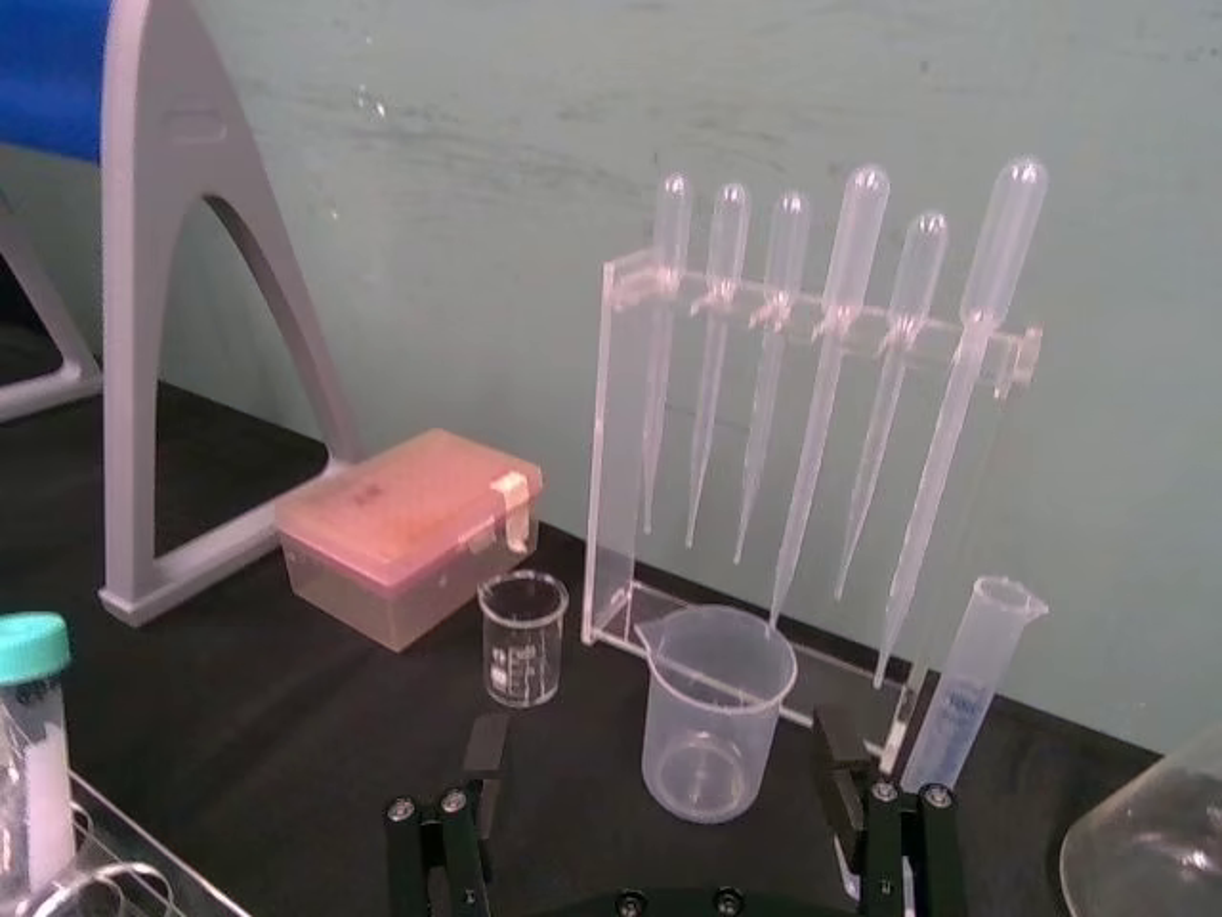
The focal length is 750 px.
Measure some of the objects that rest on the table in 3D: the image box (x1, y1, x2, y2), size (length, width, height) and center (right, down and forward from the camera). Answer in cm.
1. clear plastic beaker: [638, 606, 796, 823], [5.5, 5.1, 6.8], [4.0, 10.4, 29.2] cm
2. clear plastic beaker: [477, 569, 569, 709], [3.8, 3.7, 4.9], [-3.9, 8.3, 34.0] cm

